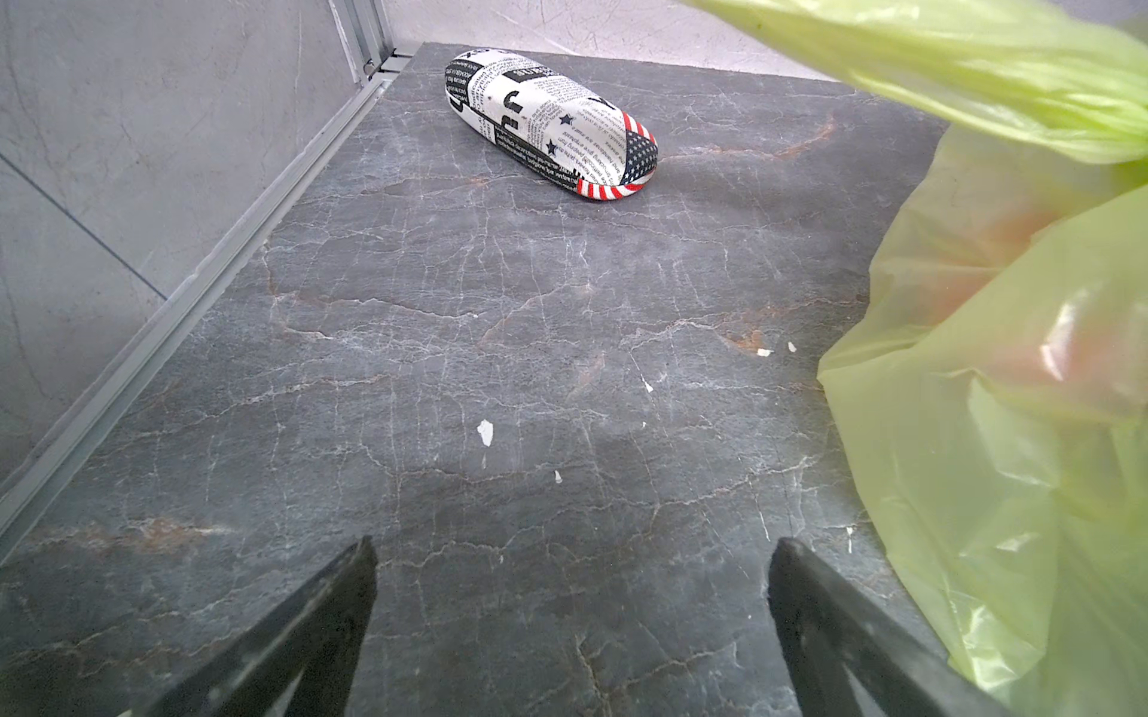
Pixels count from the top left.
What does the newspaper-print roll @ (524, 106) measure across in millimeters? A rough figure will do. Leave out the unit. 56
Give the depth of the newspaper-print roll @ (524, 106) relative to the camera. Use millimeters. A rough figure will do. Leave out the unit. 228
